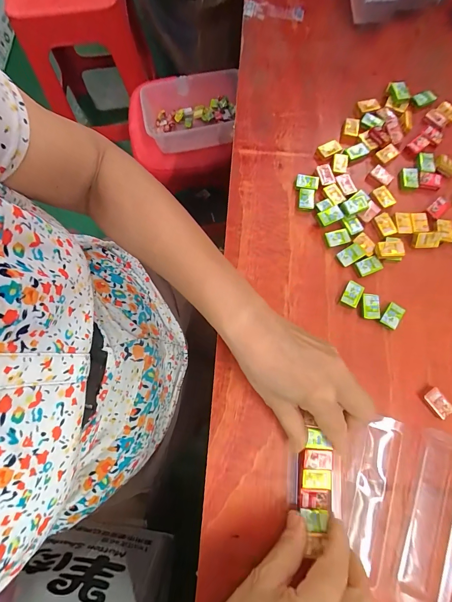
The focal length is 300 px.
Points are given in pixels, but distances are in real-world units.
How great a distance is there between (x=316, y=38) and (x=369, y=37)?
0.236 feet

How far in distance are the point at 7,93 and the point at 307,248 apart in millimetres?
274

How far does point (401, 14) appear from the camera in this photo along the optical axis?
400mm

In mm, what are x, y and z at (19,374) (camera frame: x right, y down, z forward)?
(-125, 45, 181)

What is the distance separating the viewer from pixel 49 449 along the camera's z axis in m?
0.197

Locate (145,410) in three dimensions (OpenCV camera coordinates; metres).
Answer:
(-0.087, 0.119, 0.323)

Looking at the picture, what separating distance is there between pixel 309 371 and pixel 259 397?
8.8cm

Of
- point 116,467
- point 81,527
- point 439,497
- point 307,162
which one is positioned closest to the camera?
point 439,497

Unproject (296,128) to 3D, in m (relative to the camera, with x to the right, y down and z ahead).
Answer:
(0.087, -0.212, 0.365)

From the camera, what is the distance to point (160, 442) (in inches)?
14.78

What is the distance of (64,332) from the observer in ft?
0.706

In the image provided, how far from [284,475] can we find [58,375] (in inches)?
8.27

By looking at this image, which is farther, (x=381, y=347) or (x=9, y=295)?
(x=381, y=347)

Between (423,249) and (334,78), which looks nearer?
(423,249)

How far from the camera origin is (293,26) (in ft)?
1.340

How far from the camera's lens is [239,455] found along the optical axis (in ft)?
0.903

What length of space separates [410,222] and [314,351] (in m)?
0.203

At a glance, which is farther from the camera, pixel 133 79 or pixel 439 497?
pixel 133 79

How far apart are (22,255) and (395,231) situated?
344 millimetres

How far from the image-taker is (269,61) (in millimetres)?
391

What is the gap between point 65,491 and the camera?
212 mm

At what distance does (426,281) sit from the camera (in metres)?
0.310

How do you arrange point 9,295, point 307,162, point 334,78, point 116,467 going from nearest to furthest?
point 9,295 → point 116,467 → point 307,162 → point 334,78
